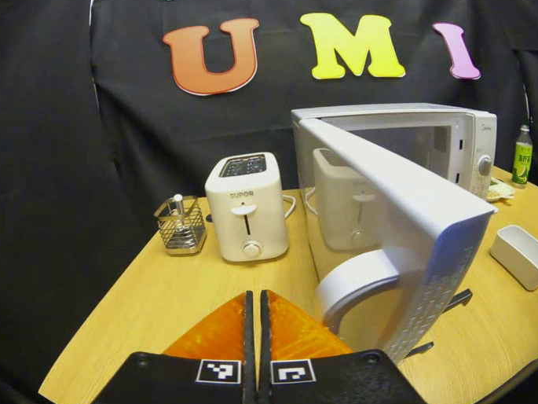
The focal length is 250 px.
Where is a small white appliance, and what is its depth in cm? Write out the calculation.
Position in the image: (245, 181)
Edges: (210, 213), (283, 203)
Span in the image = sqrt((283 - 210)^2 + (213 - 203)^2) = 74 px
True span ≈ 11.2 cm
Distance = focal length * true span / span in the image = 250 * 11.2 / 74 = 37.8 cm
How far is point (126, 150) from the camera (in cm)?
70.6
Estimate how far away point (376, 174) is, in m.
0.12
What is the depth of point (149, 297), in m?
0.33
